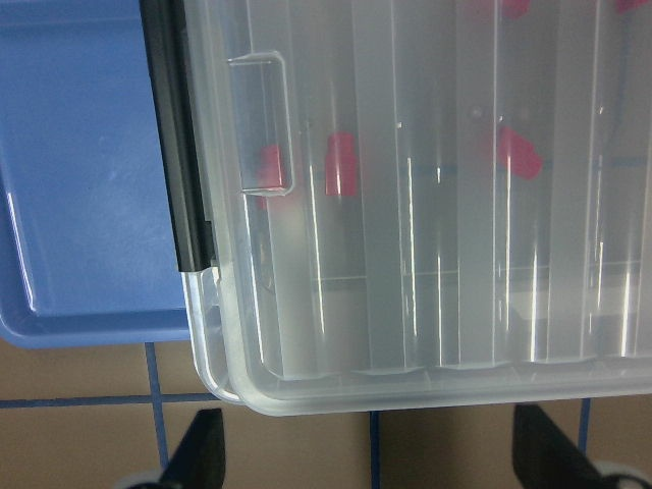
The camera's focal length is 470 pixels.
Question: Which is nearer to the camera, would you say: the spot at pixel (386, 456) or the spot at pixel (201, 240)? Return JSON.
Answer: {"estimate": "spot at pixel (201, 240)"}

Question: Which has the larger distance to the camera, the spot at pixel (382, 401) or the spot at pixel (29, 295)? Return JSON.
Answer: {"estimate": "spot at pixel (29, 295)"}

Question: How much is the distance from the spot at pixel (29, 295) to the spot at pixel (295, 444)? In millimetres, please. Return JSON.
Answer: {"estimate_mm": 323}

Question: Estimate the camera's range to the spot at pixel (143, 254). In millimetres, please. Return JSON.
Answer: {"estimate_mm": 474}

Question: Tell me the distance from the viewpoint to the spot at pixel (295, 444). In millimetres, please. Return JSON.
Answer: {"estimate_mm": 530}

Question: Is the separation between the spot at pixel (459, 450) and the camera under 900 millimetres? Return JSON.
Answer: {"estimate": true}

